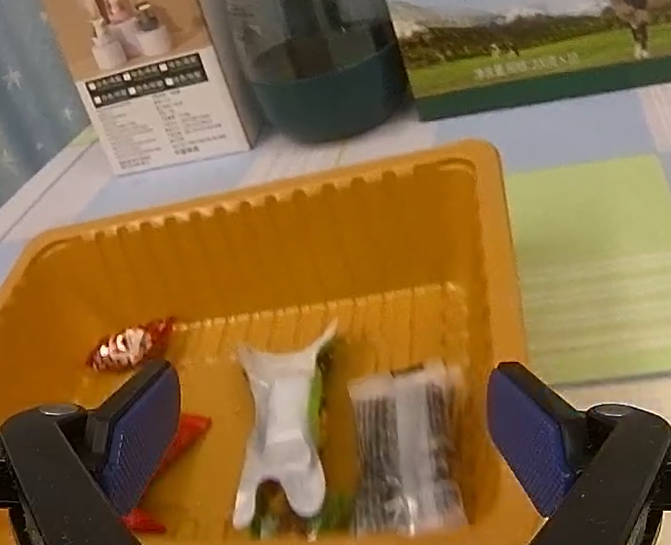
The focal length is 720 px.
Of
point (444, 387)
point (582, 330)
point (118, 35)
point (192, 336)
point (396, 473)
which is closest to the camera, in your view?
point (396, 473)

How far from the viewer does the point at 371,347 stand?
359 millimetres

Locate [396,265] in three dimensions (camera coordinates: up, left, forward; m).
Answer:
(0.003, -0.031, 0.374)

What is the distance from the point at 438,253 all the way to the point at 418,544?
19.1cm

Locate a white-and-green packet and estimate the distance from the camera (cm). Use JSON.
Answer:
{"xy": [282, 433], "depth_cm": 29.9}

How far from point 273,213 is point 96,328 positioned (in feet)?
0.449

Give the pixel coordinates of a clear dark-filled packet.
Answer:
(404, 448)

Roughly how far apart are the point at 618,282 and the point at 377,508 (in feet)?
0.556

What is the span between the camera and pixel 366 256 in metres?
0.375

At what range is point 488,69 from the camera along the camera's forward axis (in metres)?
0.501

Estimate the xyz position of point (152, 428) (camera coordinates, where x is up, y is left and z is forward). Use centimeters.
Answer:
(-2.6, 3.0, 11.5)

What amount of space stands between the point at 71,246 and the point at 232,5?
0.221m

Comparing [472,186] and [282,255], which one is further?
[282,255]

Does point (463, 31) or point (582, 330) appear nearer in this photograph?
point (582, 330)

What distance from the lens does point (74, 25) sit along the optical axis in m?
0.547

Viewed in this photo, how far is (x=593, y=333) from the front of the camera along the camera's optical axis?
1.058 feet

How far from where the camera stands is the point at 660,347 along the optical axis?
30.2 cm

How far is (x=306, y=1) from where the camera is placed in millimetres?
499

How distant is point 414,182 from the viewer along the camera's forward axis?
1.152 feet
